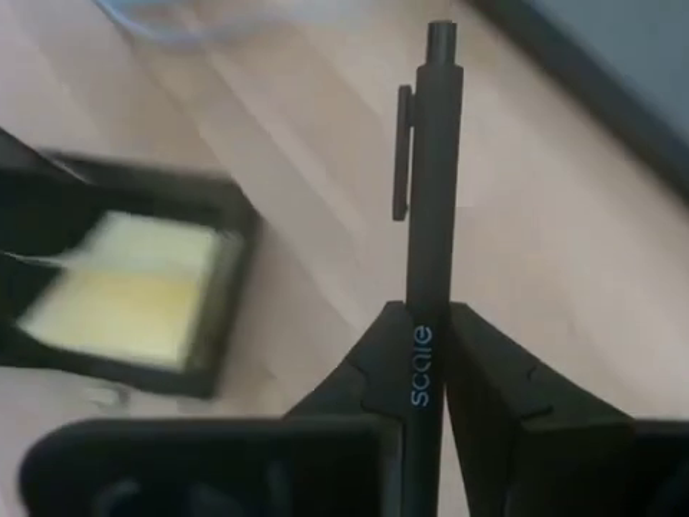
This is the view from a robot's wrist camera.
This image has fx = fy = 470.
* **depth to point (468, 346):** 8.1 cm
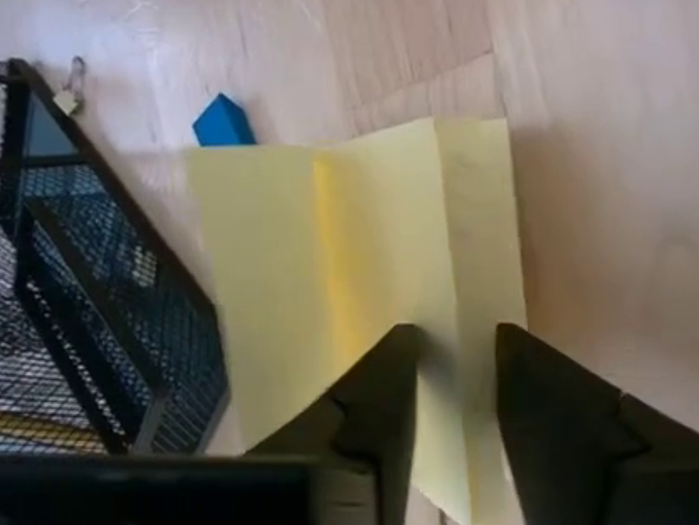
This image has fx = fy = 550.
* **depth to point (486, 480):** 10.1 cm
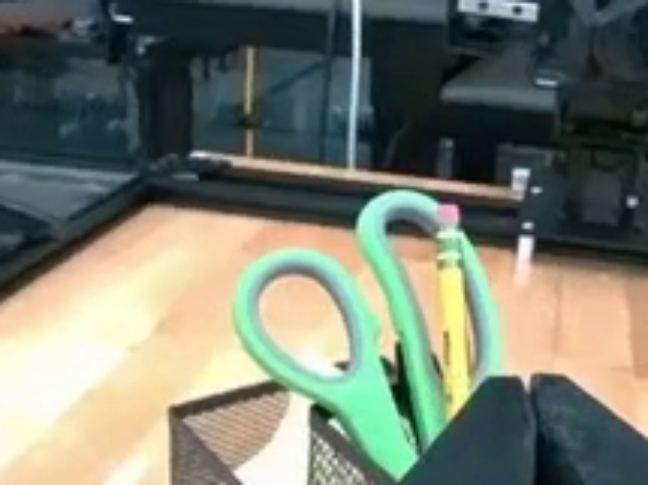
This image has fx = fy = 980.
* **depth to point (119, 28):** 123.2 cm
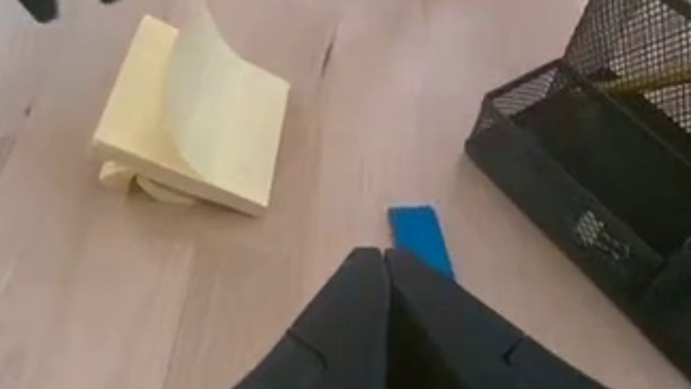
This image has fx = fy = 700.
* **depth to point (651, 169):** 32.4 cm
